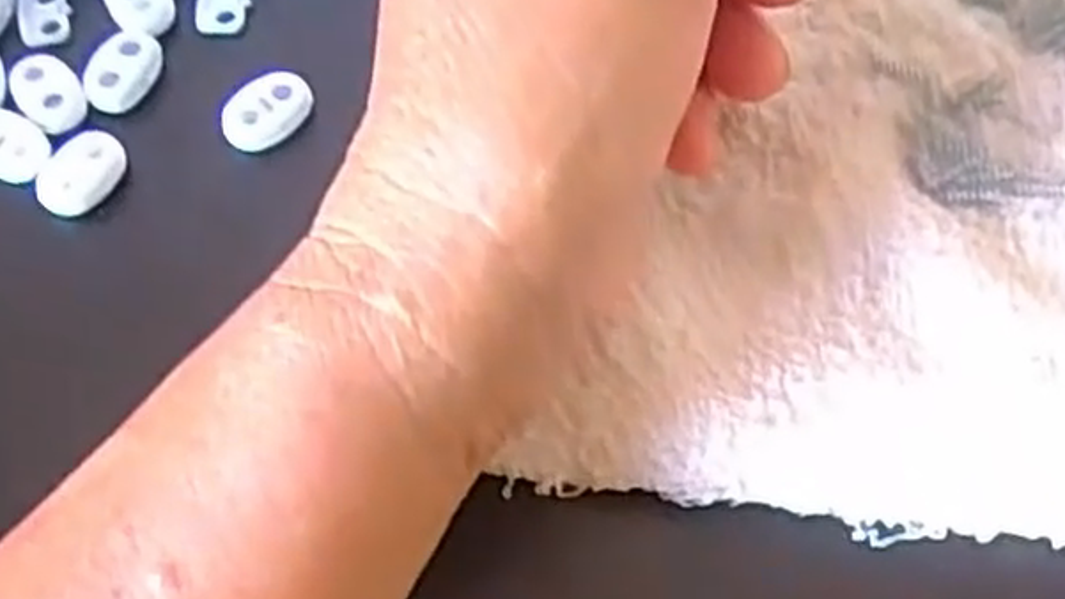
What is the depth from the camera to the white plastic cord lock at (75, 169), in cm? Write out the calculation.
Edge pixels: (116, 138), (45, 210)
True span across the line of sight ~ 2.3 cm
Span in the image = sqrt((116 - 45)**2 + (210 - 138)**2) = 101 px
Focal length ~ 1240 px
Depth = focal length * true span / span in the image = 1240 * 2.3 / 101 = 28.2 cm
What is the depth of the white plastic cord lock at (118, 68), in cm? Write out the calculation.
Edge pixels: (123, 32), (123, 114)
True span across the line of sight ~ 2.0 cm
Span in the image = 114 - 32 = 82 px
Depth = focal length * true span / span in the image = 1240 * 2.0 / 82 = 30.2 cm
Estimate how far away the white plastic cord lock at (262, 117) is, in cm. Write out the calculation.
Edge pixels: (229, 144), (305, 80)
True span across the line of sight ~ 2.4 cm
Span in the image = sqrt((305 - 229)**2 + (144 - 80)**2) = 99 px
Depth = focal length * true span / span in the image = 1240 * 2.4 / 99 = 30.1 cm
